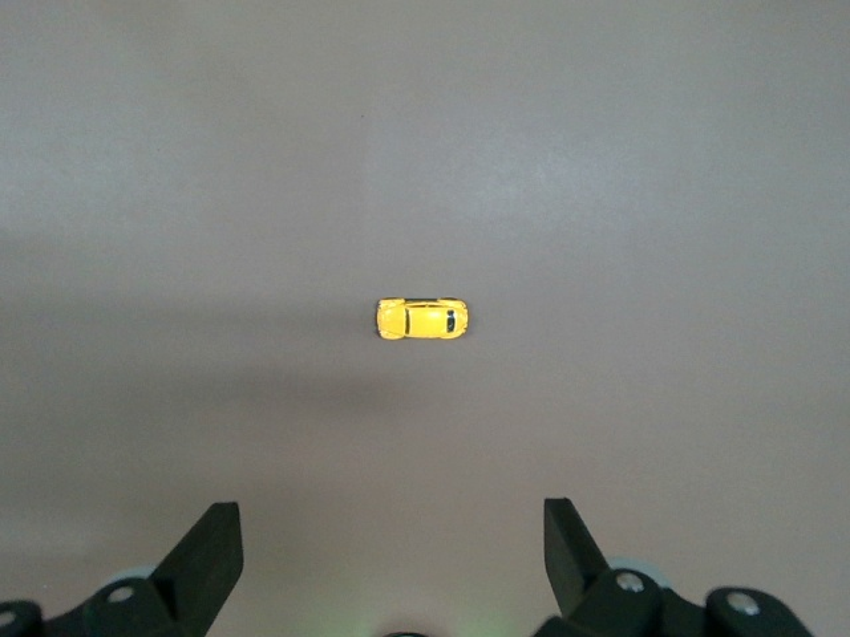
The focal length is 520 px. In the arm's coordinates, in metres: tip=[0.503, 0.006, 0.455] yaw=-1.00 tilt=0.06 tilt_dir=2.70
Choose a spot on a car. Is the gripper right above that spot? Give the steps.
Car: at (421, 319)
Spot straight below the gripper: (433, 318)
Offset right in the picture ≈ -0.014 m
Offset up in the picture ≈ 0.001 m
Picture right, in the arm's axes = (cos(yaw), sin(yaw)) = (cos(-1.00), sin(-1.00)) = (0.540, -0.841)
Picture up, in the arm's axes = (-sin(yaw), cos(yaw)) = (0.841, 0.540)
Move = offset right · picture right + offset up · picture up = -0.014 · (0.540, -0.841) + 0.001 · (0.841, 0.540) = (-0.007, 0.012) m
Target = tip + move = (0.503, 0.006) + (-0.007, 0.012) = (0.496, 0.018) m
Length of the move = √((-0.007)² + 0.012²) = 0.014 m
Lined up (within 0.02 m)? 0.014 < 0.02, so yes
